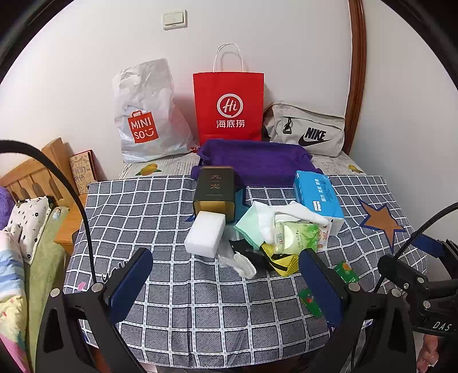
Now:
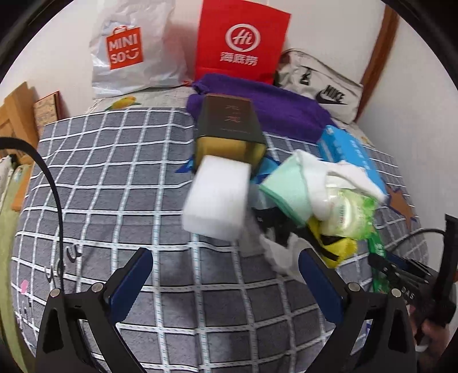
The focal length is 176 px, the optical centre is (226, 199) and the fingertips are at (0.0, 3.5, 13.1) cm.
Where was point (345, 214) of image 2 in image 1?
[284, 238]
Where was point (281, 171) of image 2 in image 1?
[246, 216]
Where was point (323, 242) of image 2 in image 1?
[272, 258]
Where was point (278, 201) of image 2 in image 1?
[244, 235]
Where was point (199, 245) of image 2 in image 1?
[194, 259]
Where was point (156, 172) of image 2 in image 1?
[173, 221]
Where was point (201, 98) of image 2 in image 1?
[199, 170]
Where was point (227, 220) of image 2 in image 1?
[209, 248]
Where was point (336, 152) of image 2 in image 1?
[300, 192]
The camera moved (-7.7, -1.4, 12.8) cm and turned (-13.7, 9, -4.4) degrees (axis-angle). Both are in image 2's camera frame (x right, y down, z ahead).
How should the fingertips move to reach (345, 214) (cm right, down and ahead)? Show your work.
In image 1: (284, 238)
Lens distortion: too large to triangulate
Estimated depth ≈ 14.9 cm
Right of the camera ≈ 12.1 cm
Down from the camera ≈ 1.5 cm
Offset = (right, down, depth) − fingertips = (12.1, 1.5, 14.9) − (0.0, 3.5, 13.1) = (12.1, -2.0, 1.8) cm
Between the fingers? no
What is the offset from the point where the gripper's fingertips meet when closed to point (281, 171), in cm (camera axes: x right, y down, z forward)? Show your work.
In image 1: (246, 216)
Lens distortion: small
Without the rotation = (246, 216) rotated by (13.7, -9, 4.4) degrees = (218, 174)
Disparity in x = 218 − 281 = -63 px
Pixels from centre = 218 − 226 = -8 px
Depth = (focal length × move right − pixels from centre × move ahead) ÷ disparity = (176 × (-7.7) − (-8) × 12.8) ÷ (-63) = (-1355.2 − (-102.4)) ÷ (-63) = -1252.8 ÷ (-63) = 19.9 cm
Right of the camera ≈ 6.5 cm
Down from the camera ≈ -3.3 cm
Offset = (right, down, depth) − fingertips = (6.5, -3.3, 19.9) − (0.0, 3.5, 13.1) = (6.5, -6.8, 6.8) cm
Between the fingers? no
